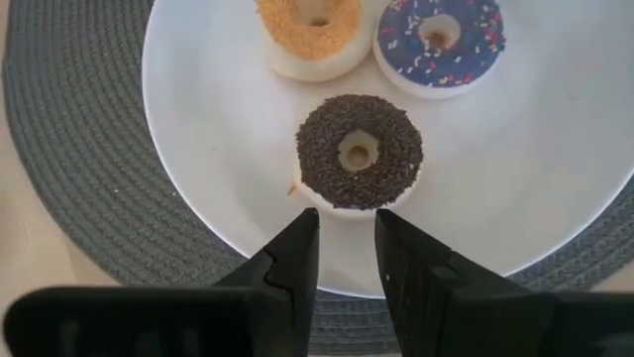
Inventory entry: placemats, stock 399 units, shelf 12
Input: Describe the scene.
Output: Three ring donuts with different toppings sit on a white plate, which rests on a round grey woven mat. Two black gripper fingers reach in from the bottom of the view, close to the dark-topped donut.
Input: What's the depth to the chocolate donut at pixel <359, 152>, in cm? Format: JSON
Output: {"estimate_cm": 11.5}
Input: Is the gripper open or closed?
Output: The gripper is open, with a gap between its two fingers.
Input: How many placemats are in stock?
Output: There are 399 units in stock.
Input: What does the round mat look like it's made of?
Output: It looks like woven or braided fabric cord.
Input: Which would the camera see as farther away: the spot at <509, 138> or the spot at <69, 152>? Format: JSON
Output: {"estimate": "spot at <69, 152>"}
